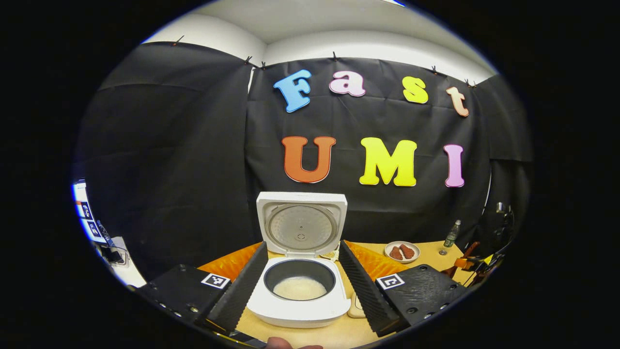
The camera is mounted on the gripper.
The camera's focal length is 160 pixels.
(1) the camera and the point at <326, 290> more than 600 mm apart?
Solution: no
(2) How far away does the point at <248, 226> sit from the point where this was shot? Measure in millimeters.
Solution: The depth is 918 mm.
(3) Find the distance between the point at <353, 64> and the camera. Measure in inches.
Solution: Roughly 28.2 in from the viewpoint.
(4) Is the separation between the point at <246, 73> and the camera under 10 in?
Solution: no
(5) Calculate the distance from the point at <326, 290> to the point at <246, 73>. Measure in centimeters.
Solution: Estimated: 137.2 cm.
